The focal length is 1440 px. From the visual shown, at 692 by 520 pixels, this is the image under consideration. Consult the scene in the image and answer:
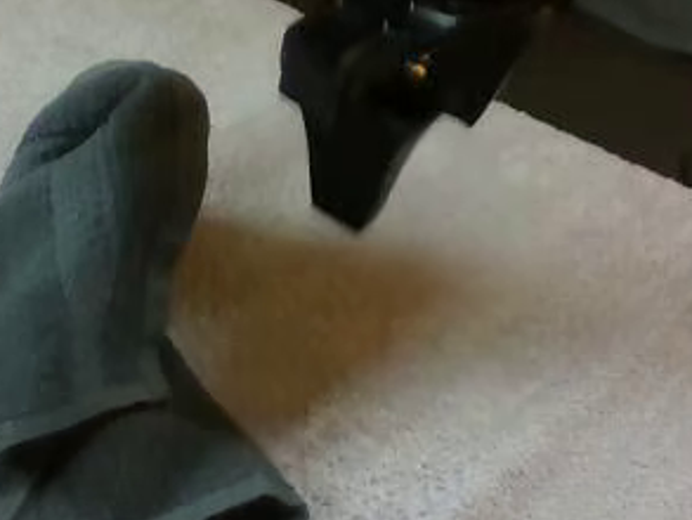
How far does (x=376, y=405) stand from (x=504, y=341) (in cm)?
6.9

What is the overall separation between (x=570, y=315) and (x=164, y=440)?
19.2 cm

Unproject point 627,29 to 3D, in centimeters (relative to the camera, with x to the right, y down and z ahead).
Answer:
(22.8, -18.7, 119.9)

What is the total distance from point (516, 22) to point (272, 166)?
0.772 ft

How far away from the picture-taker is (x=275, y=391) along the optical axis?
0.54 metres

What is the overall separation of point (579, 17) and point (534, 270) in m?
0.65

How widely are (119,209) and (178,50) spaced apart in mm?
263

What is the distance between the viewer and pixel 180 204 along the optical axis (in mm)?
499

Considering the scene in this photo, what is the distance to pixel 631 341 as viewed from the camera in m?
0.59

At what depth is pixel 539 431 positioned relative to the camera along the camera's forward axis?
53.9cm

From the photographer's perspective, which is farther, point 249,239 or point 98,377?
point 249,239

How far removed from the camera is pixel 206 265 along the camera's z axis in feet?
1.94

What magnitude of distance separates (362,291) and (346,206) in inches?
5.53

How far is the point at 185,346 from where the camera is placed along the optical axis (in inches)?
21.56

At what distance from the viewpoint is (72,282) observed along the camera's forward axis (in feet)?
1.56

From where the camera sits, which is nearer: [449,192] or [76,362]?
[76,362]

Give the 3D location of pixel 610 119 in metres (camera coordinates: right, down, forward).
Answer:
(0.195, -0.104, 1.086)

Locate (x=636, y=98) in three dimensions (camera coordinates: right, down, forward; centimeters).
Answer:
(22.0, -12.2, 111.5)

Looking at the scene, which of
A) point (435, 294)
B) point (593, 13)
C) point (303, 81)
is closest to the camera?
point (303, 81)

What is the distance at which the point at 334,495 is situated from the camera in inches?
19.56

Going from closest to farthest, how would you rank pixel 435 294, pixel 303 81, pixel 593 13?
pixel 303 81 < pixel 435 294 < pixel 593 13

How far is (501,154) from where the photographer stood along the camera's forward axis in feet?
2.26

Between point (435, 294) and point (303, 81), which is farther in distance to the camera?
point (435, 294)
